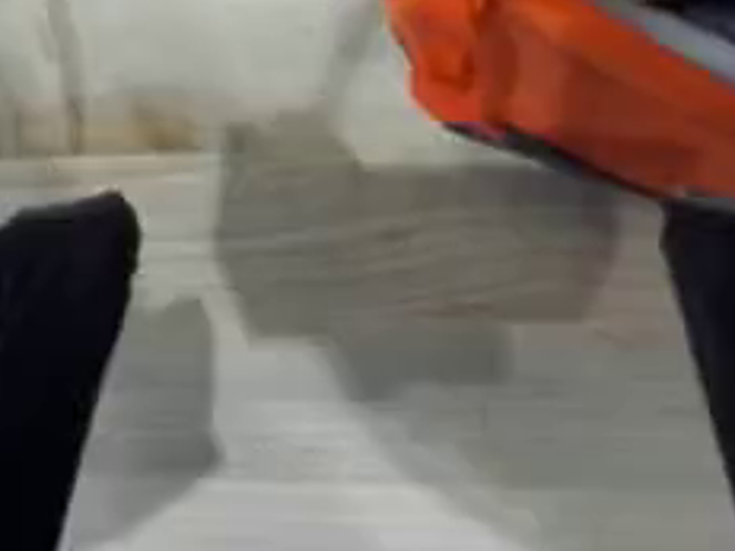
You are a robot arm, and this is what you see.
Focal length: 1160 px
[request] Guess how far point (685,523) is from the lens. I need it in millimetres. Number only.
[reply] 308
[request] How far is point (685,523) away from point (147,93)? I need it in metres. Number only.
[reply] 0.183
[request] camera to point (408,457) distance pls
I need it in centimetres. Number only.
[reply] 32.1
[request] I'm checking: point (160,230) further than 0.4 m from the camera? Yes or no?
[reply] No
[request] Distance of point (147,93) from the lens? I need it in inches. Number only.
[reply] 12.5
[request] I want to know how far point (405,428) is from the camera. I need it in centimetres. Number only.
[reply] 31.9
